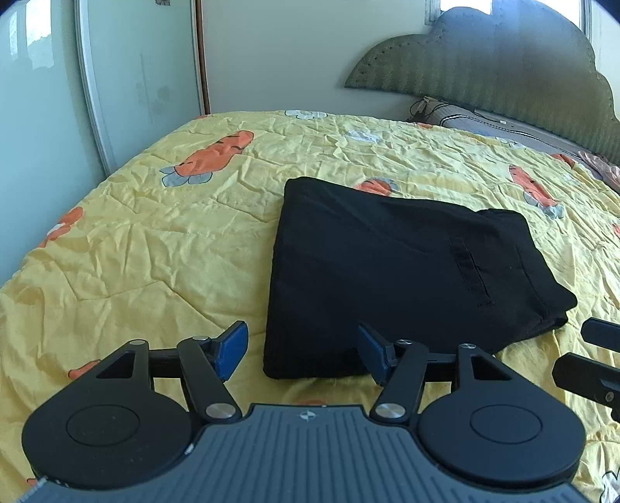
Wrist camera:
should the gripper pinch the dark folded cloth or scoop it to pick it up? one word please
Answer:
pinch
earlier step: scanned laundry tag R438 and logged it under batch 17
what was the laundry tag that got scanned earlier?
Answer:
the scanned laundry tag was R438.
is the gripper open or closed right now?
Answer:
it's open
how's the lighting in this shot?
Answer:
it's bright daylight, with the brightest patch by the window at the top.
How far from the camera would you say the padded headboard at x=503, y=65 is (inches)?
Answer:
36.5 inches.
From the padded headboard at x=503, y=65, how far is the spot at x=484, y=120 (inches)?
Answer:
I'd say 17.6 inches.
